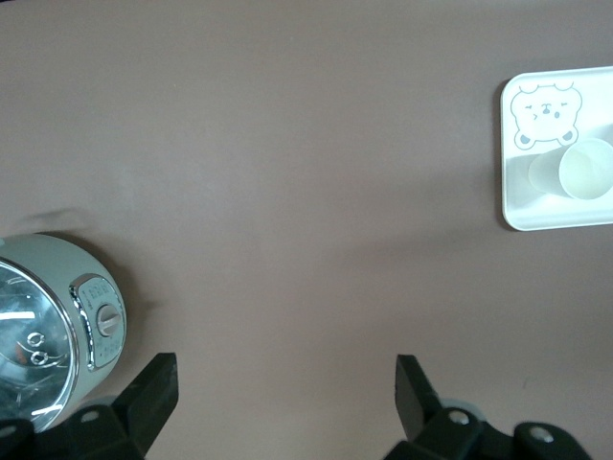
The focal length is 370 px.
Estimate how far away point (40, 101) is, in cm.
52.1
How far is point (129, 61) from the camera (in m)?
0.52
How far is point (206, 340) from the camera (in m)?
0.57
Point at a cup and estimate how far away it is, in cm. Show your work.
Position in the image: (576, 172)
Endpoints: (570, 146), (570, 197)
Size in pixels = 197 − 146 = 51 px
True size ≈ 6.5 cm
Distance from the camera = focal length × true size / size in pixels = 370 × 6.5 / 51 = 47.2 cm
